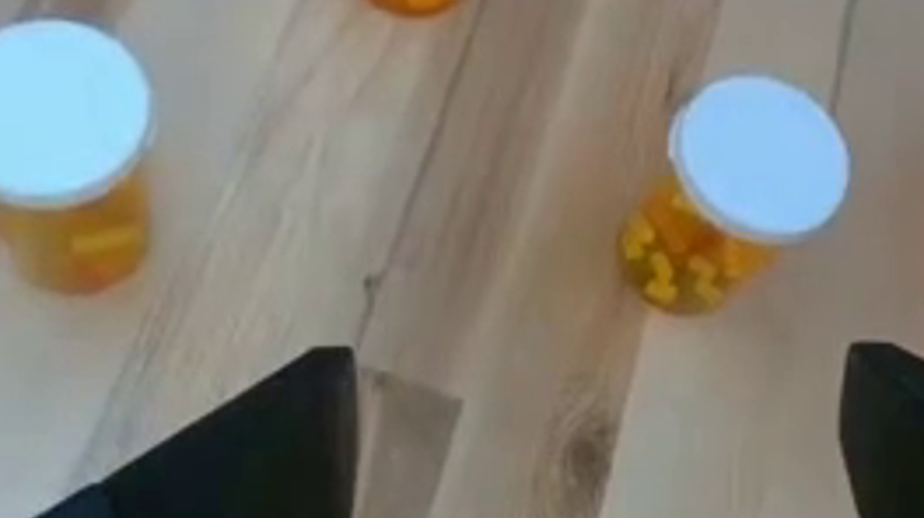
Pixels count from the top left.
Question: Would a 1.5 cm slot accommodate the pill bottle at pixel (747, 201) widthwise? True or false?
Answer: False.

